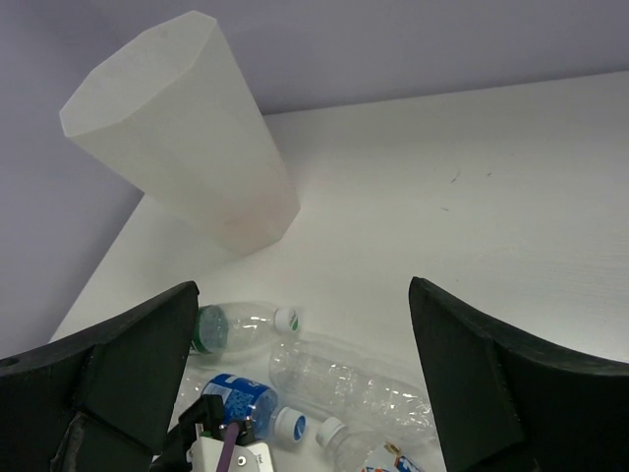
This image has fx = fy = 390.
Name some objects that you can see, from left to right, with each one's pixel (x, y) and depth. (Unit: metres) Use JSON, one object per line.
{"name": "white trash bin", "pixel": [173, 111], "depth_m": 0.397}
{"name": "clear plastic bottle", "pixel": [241, 326], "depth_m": 0.497}
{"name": "clear plastic bottle", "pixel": [320, 377], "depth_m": 0.448}
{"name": "clear plastic bottle", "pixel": [368, 450], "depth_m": 0.335}

